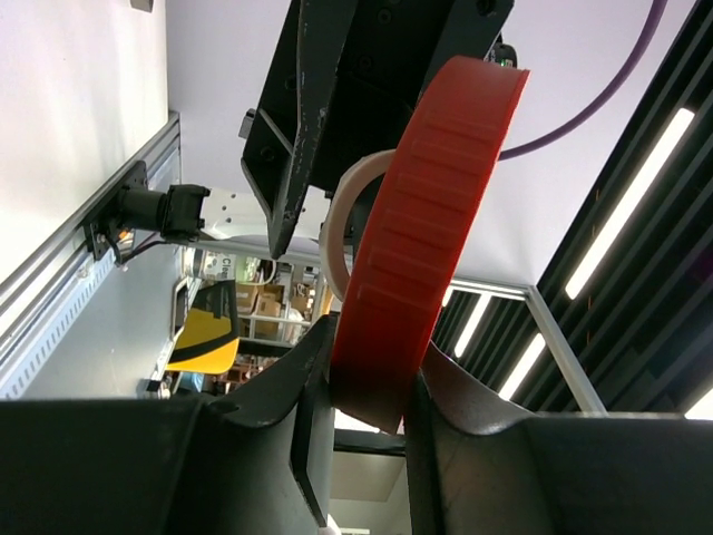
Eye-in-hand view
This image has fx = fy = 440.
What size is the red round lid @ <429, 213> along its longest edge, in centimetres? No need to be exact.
Somewhere around 9 cm.
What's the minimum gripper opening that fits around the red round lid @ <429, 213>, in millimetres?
Approximately 22 mm.
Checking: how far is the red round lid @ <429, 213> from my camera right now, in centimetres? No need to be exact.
It's about 10 cm away.
